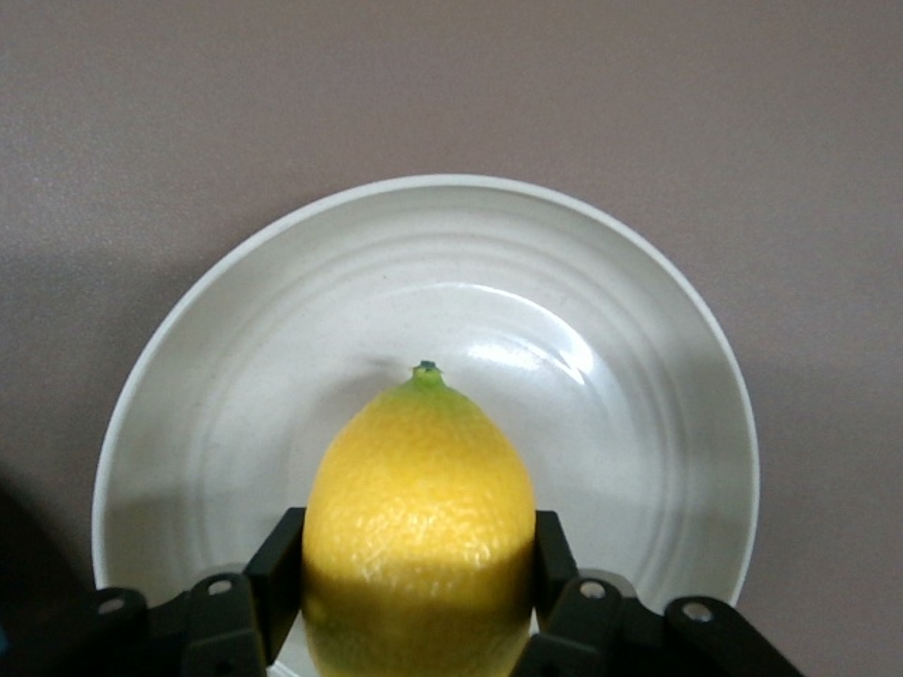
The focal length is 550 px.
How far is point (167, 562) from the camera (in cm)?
15.3
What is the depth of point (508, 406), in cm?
17.6
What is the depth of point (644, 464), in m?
0.18
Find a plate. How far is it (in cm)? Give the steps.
Pixel: (254, 367)
Endpoints: (125, 385), (747, 395)
Span in pixels = sqrt((747 - 125)^2 + (395 - 385)^2) = 622 px
Actual span ≈ 18.0 cm
Distance from the camera = focal length * actual span / span in pixels = 550 * 18.0 / 622 = 15.9 cm
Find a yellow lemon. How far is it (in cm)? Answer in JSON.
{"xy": [419, 529], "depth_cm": 11.9}
